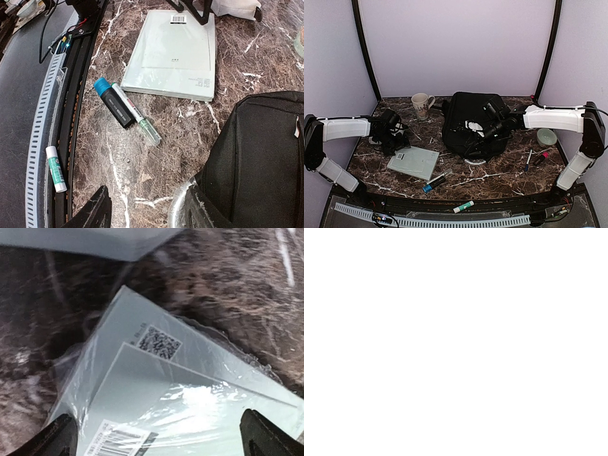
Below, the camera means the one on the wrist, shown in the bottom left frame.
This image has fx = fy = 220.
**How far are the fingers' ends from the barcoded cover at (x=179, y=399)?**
30 mm

